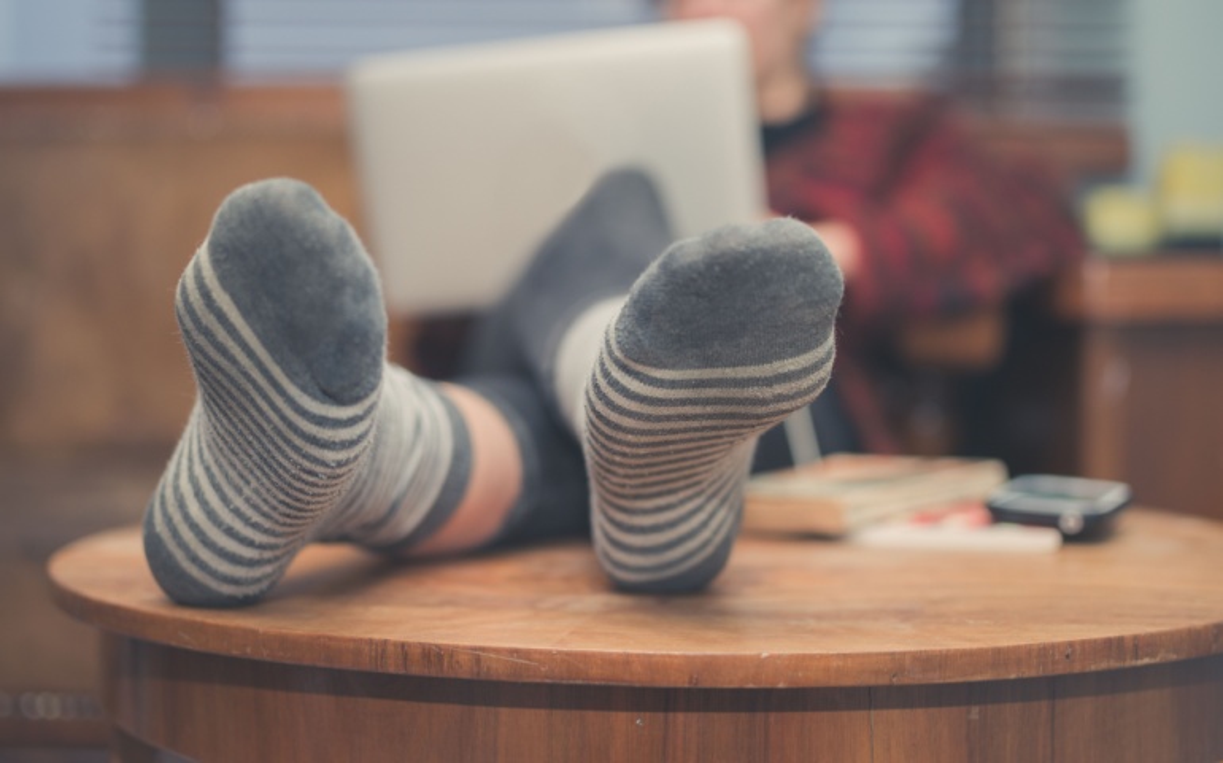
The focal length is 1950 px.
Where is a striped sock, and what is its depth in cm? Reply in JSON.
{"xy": [294, 409], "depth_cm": 101.4}
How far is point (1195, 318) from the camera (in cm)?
190.0
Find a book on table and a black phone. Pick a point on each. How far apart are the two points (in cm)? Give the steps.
Book on table: at (861, 493), depth ≈ 139.3 cm
Black phone: at (1060, 503), depth ≈ 138.0 cm
Difference across the image ≈ 13.9 cm
Depth difference = 139.3 − 138.0 = 1.3 cm
Straight-line distance = √(difference across the image² + depth difference²) = √(13.9² + 1.3²) = 14.0 cm
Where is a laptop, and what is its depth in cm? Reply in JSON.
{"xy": [543, 148], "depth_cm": 151.9}
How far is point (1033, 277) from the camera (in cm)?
195.7
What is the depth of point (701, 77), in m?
1.476
